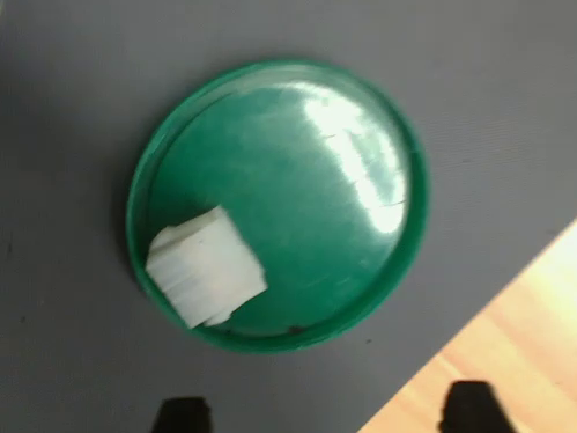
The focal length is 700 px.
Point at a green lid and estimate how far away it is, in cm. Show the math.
Location: (294, 145)
Edge pixels: (178, 107), (376, 306)
Size in pixels = √((376 - 178)² + (306 - 107)²) = 281 px
Physical size ≈ 8.8 cm
Distance from the camera = focal length × physical size / size in pixels = 700 × 8.8 / 281 = 21.9 cm
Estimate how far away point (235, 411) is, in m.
0.228
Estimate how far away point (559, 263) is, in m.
0.241
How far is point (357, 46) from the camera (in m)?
0.200
